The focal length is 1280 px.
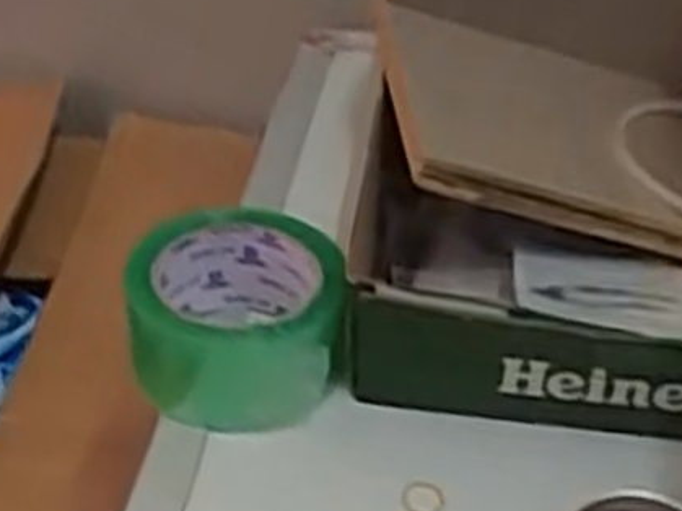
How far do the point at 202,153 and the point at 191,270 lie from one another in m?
0.31

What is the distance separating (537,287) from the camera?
634mm

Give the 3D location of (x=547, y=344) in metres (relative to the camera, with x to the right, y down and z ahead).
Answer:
(0.090, 0.039, 0.565)

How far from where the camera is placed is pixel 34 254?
950 mm

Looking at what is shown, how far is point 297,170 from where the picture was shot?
0.99 metres

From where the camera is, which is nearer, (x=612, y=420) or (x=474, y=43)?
(x=612, y=420)

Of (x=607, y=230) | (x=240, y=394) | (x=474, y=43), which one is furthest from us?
(x=474, y=43)

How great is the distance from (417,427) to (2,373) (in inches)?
14.50

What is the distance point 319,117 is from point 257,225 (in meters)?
0.29

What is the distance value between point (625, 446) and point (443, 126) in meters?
0.40

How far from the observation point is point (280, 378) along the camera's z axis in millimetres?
567

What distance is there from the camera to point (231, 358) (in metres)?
0.56

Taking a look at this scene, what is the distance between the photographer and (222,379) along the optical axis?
1.870 ft

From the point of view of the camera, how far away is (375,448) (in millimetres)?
632

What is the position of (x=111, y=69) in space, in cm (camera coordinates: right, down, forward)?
(-19.4, -15.8, 107.5)

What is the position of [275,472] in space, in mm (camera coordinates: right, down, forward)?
(-34, 114, 664)

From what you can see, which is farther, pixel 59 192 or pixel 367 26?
pixel 59 192

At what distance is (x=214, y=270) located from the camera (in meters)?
0.65

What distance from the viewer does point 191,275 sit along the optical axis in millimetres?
655

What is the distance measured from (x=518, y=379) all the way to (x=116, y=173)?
1.617ft

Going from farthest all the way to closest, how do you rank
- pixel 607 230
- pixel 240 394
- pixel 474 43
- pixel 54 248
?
pixel 54 248, pixel 474 43, pixel 607 230, pixel 240 394

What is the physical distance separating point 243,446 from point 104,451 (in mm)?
117

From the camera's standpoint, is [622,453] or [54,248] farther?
[54,248]
